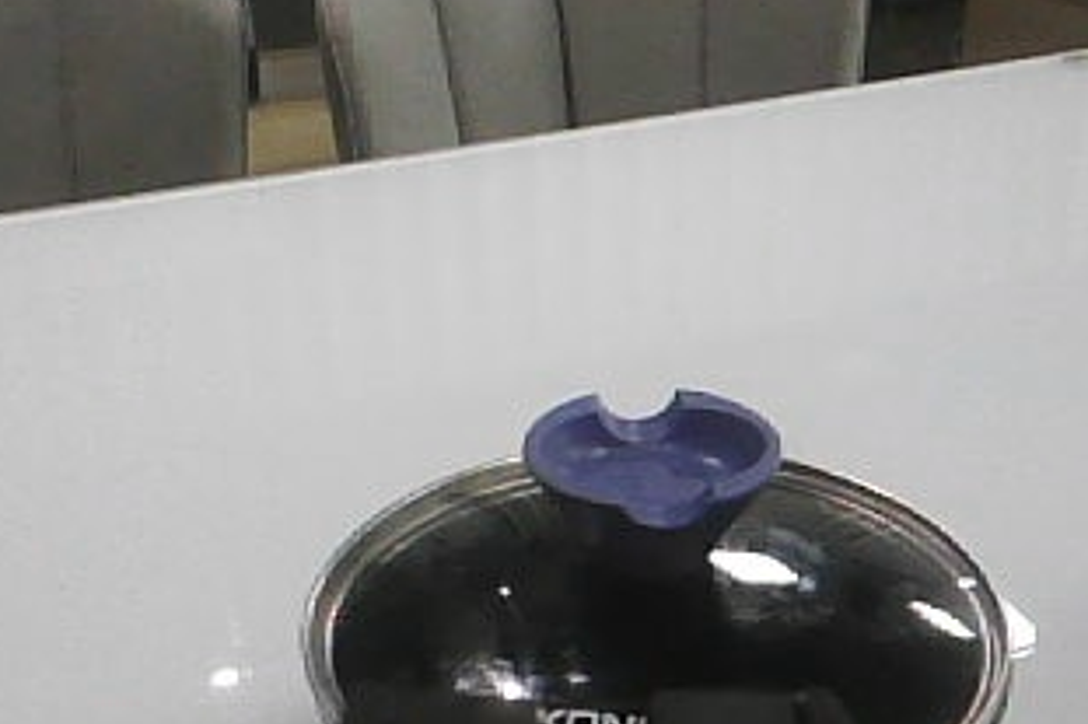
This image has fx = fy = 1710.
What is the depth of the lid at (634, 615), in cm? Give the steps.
True span ≈ 16.5 cm
Opposite edges: (314, 674), (965, 555)
Span in the image = √((965 - 314)² + (674 - 555)²) = 662 px
Depth = focal length × true span / span in the image = 1710 × 16.5 / 662 = 42.6 cm
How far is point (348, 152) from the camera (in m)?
1.345
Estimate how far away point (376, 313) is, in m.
0.798
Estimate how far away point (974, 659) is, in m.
0.404
